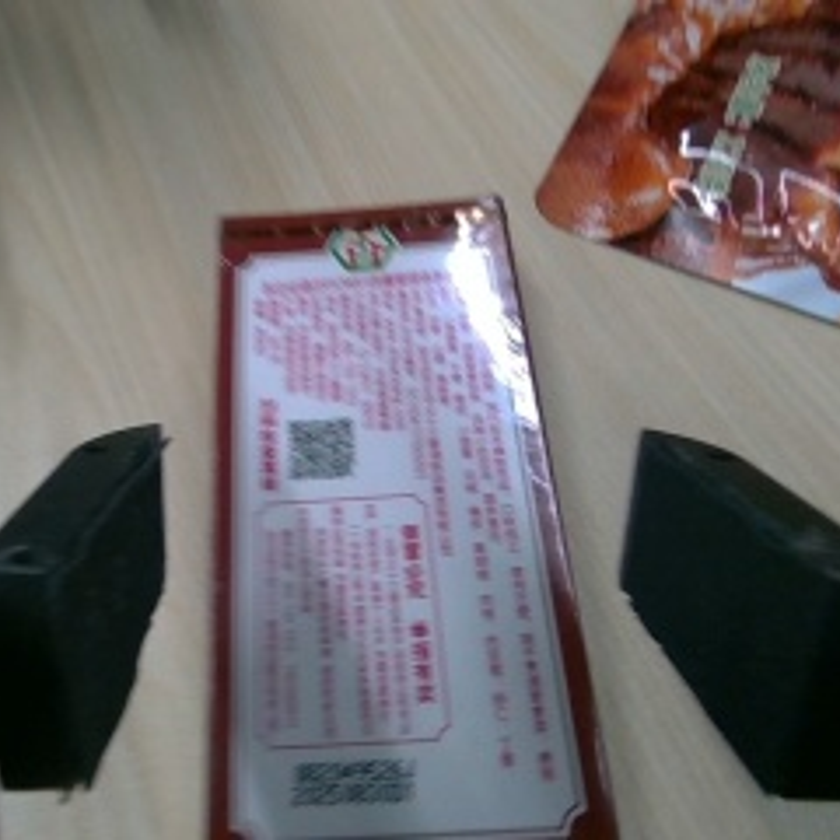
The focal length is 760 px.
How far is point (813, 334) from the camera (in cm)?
16.3
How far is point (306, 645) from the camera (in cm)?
12.0
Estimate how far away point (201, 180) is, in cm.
19.4
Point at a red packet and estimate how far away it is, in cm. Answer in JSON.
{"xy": [407, 705], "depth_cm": 11.4}
